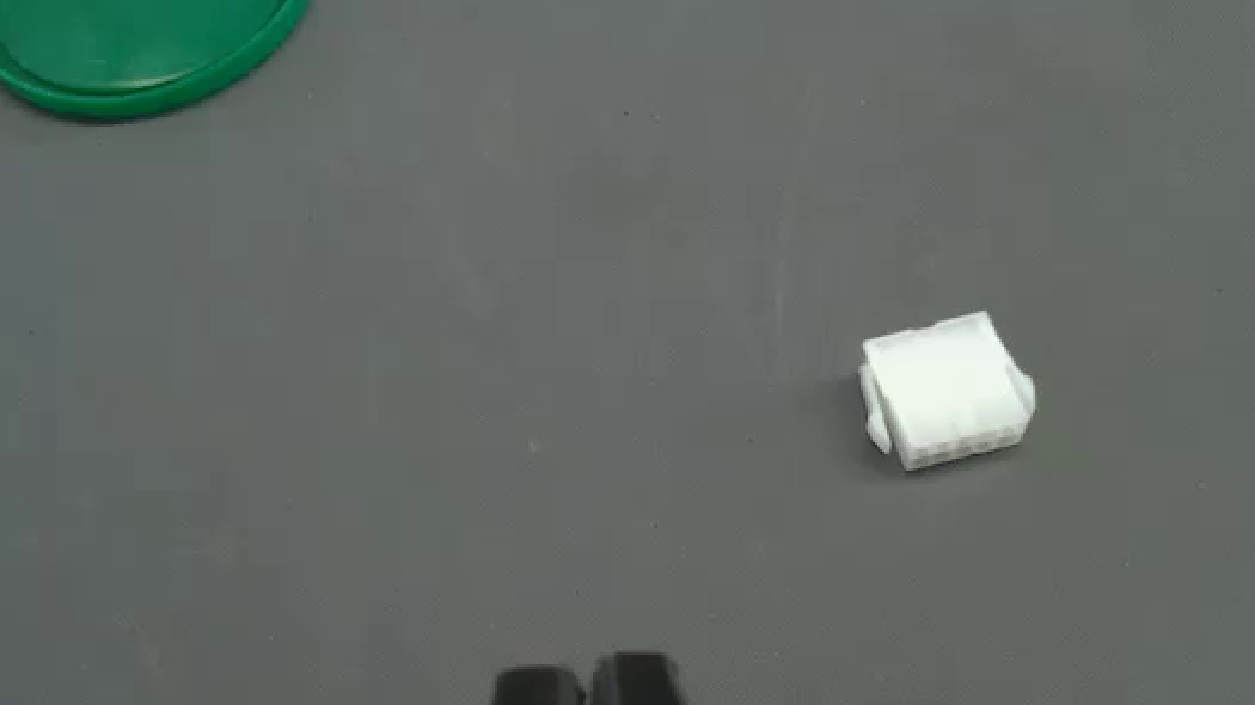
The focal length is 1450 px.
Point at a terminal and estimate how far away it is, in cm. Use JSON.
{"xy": [945, 393], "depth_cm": 28.1}
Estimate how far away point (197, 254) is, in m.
0.329
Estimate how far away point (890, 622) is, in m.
0.271
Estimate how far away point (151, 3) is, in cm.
36.7
